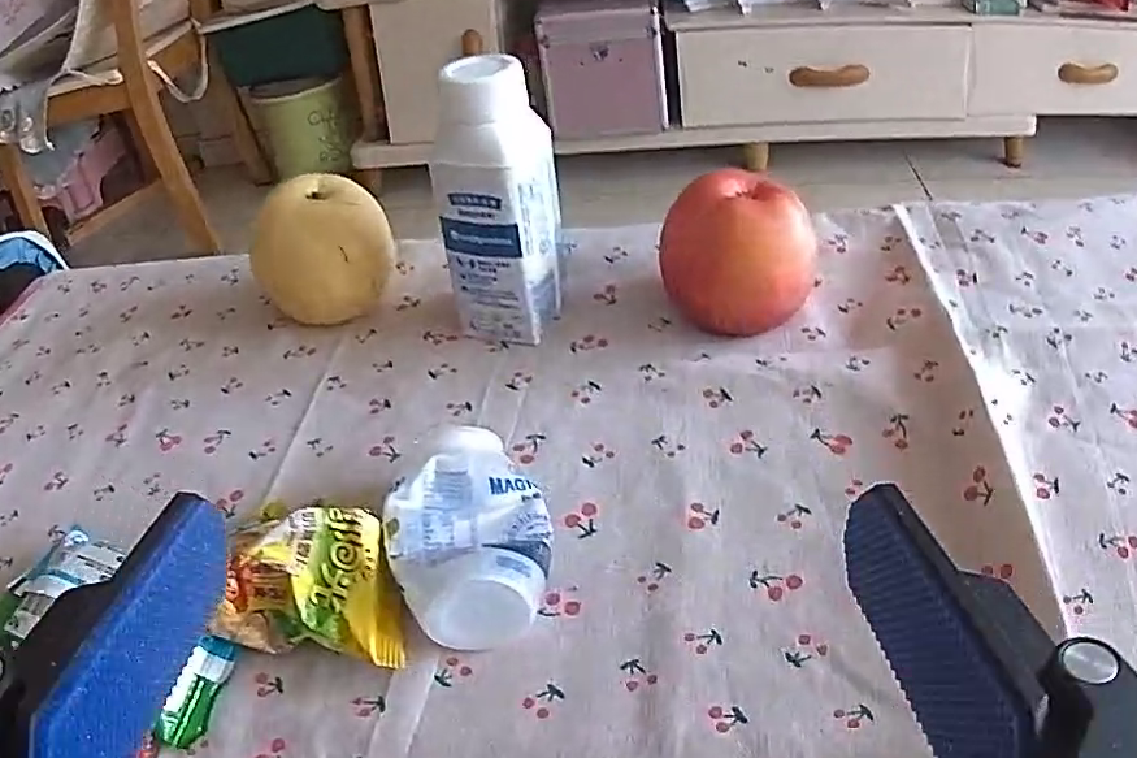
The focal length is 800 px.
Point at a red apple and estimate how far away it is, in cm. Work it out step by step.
Location: (736, 237)
Endpoints: (730, 334), (744, 171)
Apparent size = sqrt((744 - 730)**2 + (334 - 171)**2) = 164 px
Real size ~ 7.8 cm
Distance from the camera = focal length * real size / apparent size = 800 * 7.8 / 164 = 38.0 cm
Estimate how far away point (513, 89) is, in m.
0.346
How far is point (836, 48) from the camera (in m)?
1.330
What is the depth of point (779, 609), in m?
0.249
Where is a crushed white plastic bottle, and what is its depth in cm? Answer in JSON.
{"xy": [469, 524], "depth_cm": 27.9}
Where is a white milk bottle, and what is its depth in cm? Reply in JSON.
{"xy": [490, 161], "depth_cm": 35.0}
